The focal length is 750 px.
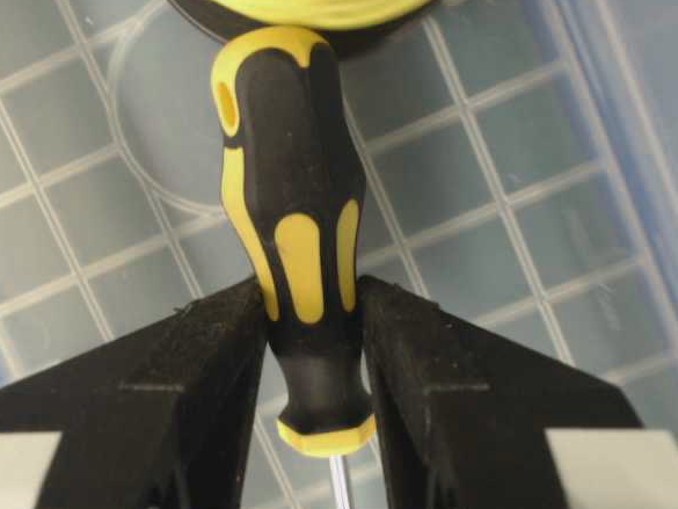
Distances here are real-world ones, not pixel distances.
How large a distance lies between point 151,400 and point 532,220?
0.387ft

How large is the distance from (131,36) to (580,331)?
0.13 m

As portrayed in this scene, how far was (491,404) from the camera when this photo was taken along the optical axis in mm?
85

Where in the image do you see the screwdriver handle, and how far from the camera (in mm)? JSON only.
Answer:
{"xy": [288, 201], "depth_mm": 120}

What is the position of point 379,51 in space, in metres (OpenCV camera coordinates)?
(0.009, -0.047, 0.176)

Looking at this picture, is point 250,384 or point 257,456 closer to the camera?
point 250,384

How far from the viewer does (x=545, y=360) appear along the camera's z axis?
9.9 cm

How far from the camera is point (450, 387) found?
90 mm

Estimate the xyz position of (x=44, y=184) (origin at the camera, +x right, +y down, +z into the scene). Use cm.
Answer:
(-7.5, -1.8, 19.0)

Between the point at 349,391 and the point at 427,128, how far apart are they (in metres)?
0.07

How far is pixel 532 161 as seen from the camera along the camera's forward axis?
177 mm

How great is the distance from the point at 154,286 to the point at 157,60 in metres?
0.06

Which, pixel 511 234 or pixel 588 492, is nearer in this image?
pixel 588 492

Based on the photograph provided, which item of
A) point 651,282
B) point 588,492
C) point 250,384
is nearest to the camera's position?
point 588,492

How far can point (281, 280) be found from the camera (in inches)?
4.97

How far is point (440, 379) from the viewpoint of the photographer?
0.304ft

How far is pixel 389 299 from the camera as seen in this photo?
5.08 inches

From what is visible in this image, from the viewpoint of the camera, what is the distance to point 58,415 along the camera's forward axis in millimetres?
82
